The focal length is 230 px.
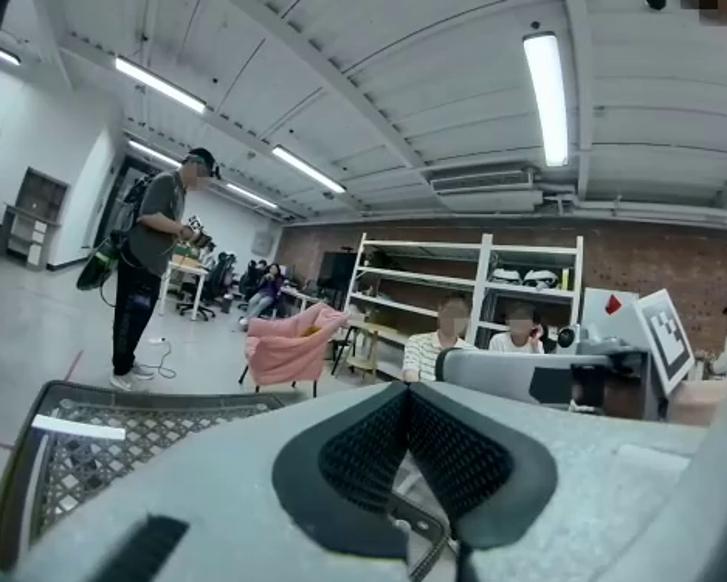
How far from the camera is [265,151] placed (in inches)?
132.55

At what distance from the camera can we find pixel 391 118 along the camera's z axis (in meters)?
2.193

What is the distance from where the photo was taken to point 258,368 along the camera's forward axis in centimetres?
162.4

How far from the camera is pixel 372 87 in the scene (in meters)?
1.815

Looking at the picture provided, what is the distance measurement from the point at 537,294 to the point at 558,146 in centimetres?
143.0

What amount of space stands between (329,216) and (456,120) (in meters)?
4.170

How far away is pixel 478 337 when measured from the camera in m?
2.505

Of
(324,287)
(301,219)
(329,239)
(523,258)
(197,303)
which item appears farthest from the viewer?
(301,219)

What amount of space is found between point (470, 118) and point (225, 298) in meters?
5.256

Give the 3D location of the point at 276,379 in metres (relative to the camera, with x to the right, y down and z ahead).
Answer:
(-0.637, 0.641, 1.665)

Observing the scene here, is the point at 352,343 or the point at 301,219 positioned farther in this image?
the point at 301,219

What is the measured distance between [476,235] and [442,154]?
131.8 centimetres

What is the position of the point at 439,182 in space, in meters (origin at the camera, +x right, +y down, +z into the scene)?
(0.999, -1.475, 2.838)

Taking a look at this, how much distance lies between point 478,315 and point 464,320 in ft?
3.987

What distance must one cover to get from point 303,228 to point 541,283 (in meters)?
6.072

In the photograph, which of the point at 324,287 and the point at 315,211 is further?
the point at 315,211

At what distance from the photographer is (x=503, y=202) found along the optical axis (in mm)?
2587

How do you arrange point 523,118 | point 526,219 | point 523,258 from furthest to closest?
point 526,219 > point 523,258 > point 523,118

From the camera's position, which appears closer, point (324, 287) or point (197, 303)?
point (197, 303)

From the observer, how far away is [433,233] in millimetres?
3704

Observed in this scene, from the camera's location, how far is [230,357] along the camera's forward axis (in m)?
2.597

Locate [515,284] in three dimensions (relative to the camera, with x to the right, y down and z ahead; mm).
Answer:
(1667, -43, 2245)

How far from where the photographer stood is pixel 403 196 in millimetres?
4006
